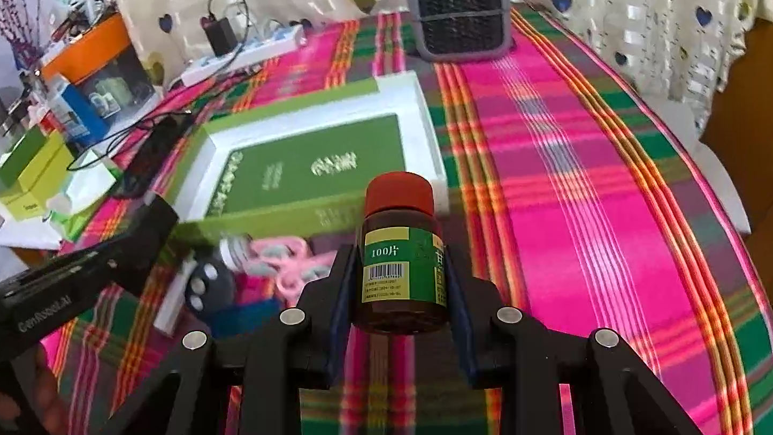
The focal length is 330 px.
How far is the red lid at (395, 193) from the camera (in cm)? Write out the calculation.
Physical size ≈ 2.5 cm
Endpoints: (366, 194), (432, 193)
Apparent size = √((432 - 366)² + (194 - 193)²) = 66 px
Depth = focal length × physical size / apparent size = 330 × 2.5 / 66 = 12.5 cm
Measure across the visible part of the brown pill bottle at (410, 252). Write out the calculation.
Physical size ≈ 2.8 cm
Endpoints: (360, 251), (443, 254)
Apparent size = √((443 - 360)² + (254 - 251)²) = 83 px
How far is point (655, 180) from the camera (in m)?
0.202
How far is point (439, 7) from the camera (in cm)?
32.8
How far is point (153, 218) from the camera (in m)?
0.164
